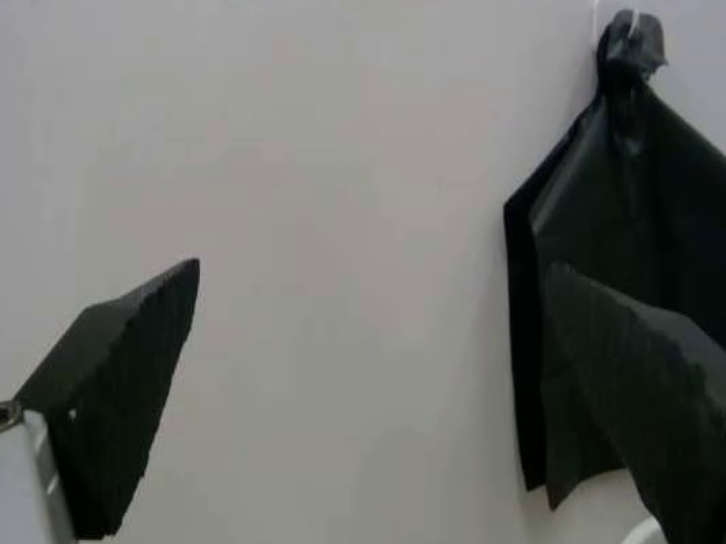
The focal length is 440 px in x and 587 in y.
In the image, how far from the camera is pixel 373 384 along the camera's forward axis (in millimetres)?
518

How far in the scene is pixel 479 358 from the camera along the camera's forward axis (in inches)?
21.42

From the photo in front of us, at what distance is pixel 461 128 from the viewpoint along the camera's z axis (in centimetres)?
52.7

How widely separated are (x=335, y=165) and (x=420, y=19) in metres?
0.161

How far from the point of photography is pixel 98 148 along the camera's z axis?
0.444m

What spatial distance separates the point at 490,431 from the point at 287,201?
323 mm

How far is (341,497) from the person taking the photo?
0.516 meters

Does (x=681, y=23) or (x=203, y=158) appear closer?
(x=203, y=158)

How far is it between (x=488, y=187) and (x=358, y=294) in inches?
7.25

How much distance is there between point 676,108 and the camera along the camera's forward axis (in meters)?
0.583

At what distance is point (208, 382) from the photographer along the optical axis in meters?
0.478

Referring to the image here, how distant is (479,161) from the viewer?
1.748 feet

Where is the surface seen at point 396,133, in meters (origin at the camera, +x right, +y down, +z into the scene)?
(0.038, -0.119, 0.511)

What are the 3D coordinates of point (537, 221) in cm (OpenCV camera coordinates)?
(19.2, -4.2, 49.7)

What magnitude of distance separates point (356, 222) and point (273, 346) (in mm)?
141

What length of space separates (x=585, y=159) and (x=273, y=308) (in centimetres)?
37.8

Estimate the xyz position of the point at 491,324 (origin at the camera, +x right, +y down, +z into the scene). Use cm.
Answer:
(15.6, 4.8, 54.6)

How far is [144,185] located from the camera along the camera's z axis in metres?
0.456

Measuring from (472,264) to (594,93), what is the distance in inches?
8.68
